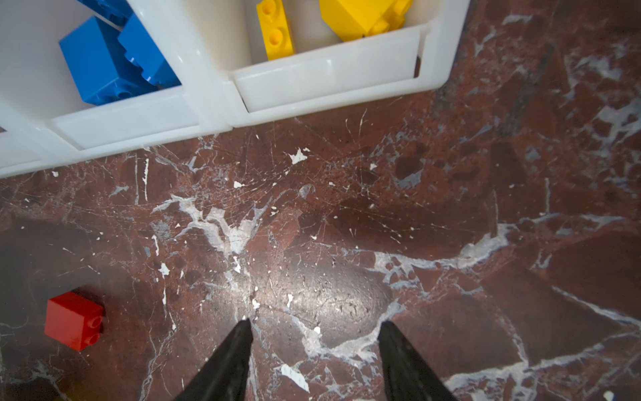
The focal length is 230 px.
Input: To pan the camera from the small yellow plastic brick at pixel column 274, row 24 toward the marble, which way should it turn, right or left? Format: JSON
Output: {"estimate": "right"}
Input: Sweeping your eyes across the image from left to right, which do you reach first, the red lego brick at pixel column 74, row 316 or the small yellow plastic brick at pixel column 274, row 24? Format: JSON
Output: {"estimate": "the red lego brick"}
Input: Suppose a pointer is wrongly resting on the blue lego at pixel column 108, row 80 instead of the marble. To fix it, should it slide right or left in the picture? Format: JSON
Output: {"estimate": "right"}
